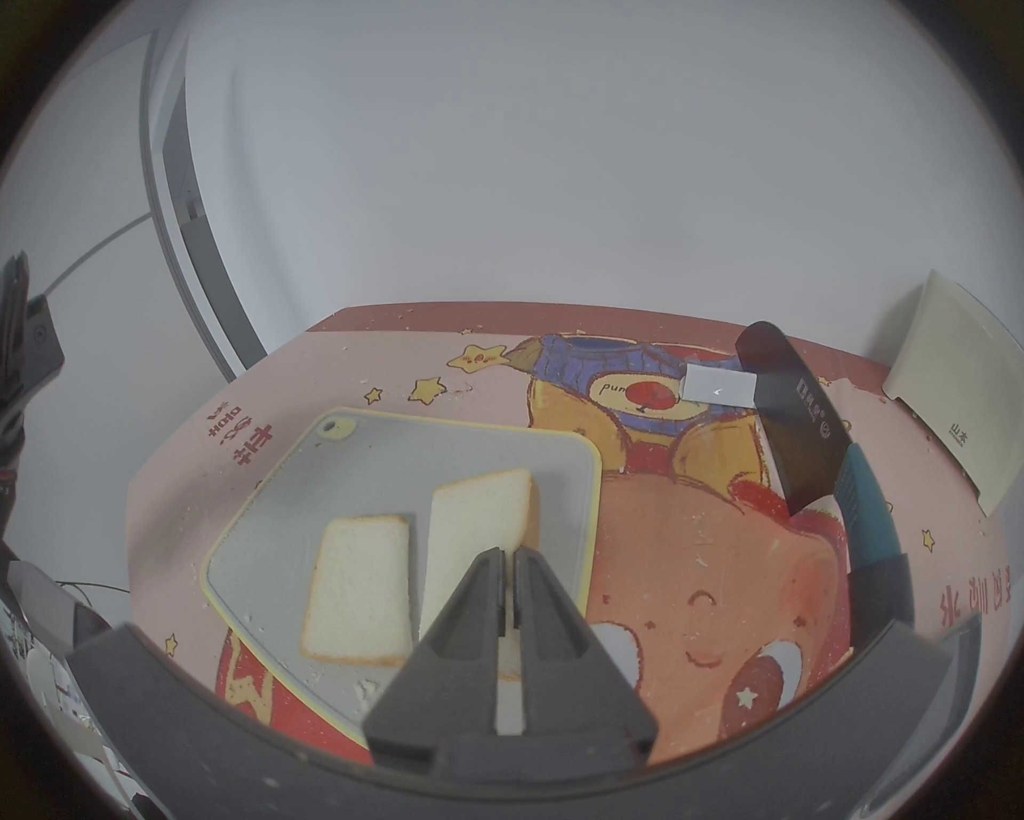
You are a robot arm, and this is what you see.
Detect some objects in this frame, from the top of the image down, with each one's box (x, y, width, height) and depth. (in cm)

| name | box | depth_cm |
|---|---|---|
| grey cutting board | [203, 408, 398, 335] | 19.4 |
| white bread slice | [300, 516, 112, 150] | 10.4 |

